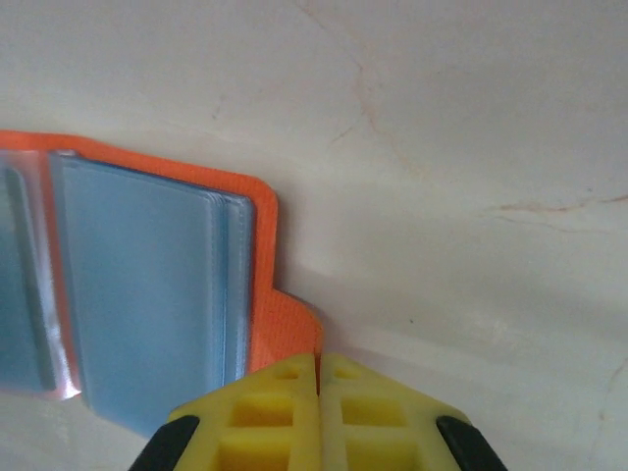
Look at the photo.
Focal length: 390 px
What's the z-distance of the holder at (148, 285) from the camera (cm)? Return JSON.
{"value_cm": 11.4}
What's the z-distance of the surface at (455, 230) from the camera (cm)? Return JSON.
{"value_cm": 9.2}
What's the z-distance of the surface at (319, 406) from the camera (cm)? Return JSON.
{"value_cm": 6.7}
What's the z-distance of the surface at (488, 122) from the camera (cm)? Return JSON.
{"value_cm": 8.3}
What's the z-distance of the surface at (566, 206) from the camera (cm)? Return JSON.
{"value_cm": 8.3}
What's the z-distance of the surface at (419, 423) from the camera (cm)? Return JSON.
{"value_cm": 6.2}
